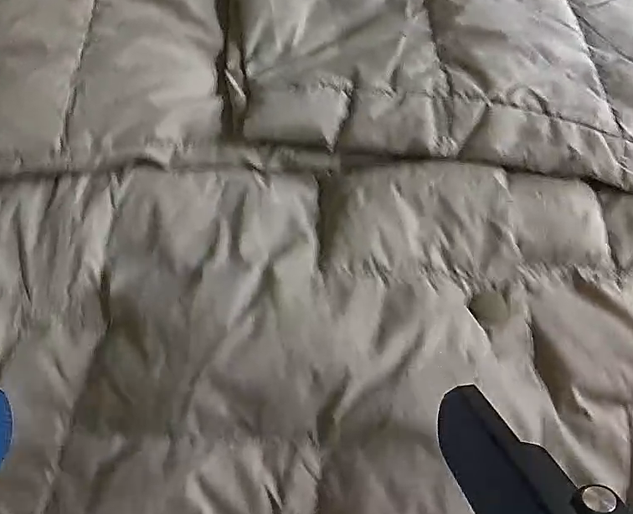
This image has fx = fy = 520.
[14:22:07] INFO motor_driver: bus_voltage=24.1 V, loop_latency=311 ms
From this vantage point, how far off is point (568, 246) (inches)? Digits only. 8.7
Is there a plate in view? No, there is no plate in view.
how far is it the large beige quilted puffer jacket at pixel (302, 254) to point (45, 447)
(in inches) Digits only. 5.0
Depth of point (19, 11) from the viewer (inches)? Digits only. 8.1
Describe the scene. A padded, quilted greyish-beige fabric item fills the view, with stitched seams and many wrinkles. A dark gripper finger with a round metal screw shows at the lower right, and a bit of blue is visible at the left edge.
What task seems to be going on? The gripper seems to be handling or folding a quilted padded item, though it isn't holding it yet.
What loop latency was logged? 311 ms
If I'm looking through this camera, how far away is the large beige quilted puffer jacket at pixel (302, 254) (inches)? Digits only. 8.0
